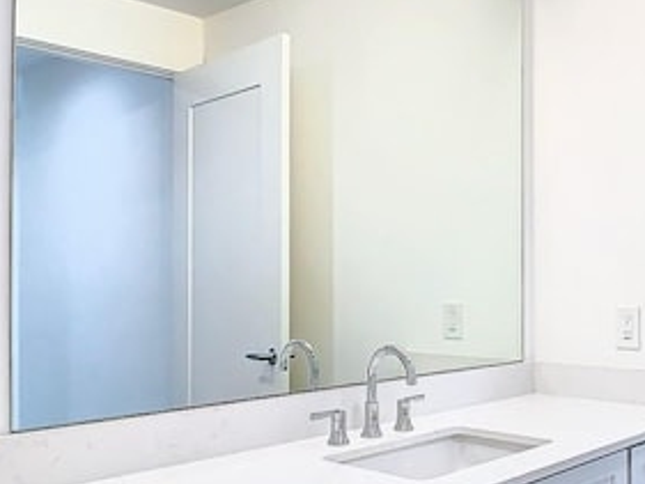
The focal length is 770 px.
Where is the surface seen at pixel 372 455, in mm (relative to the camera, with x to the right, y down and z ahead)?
(114, 472, 1683)

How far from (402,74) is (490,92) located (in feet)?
1.09

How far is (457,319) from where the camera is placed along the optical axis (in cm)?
221

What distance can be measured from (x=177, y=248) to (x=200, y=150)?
0.72ft

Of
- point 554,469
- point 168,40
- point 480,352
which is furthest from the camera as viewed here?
point 480,352

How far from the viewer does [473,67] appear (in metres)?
2.32

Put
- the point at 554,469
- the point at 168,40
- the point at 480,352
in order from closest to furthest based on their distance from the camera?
the point at 554,469, the point at 168,40, the point at 480,352

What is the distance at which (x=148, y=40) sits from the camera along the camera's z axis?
165 cm

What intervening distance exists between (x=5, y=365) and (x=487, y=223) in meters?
1.38

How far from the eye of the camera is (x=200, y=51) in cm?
172

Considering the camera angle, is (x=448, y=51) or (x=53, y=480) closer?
(x=53, y=480)

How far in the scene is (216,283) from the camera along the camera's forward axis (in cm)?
170

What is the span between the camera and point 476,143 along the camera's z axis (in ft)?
7.55

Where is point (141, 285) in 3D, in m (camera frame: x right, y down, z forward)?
(-0.34, 0.09, 1.58)

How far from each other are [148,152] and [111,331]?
1.18ft

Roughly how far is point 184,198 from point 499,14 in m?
1.24

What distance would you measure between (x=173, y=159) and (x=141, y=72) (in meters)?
0.17

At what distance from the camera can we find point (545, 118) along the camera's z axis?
7.74 ft

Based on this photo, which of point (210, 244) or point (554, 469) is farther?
point (210, 244)

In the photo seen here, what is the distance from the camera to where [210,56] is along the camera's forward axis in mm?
1738

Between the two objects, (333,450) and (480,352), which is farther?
(480,352)

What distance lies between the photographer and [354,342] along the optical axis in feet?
6.42

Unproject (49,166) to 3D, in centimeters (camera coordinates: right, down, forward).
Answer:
(-46, -13, 149)
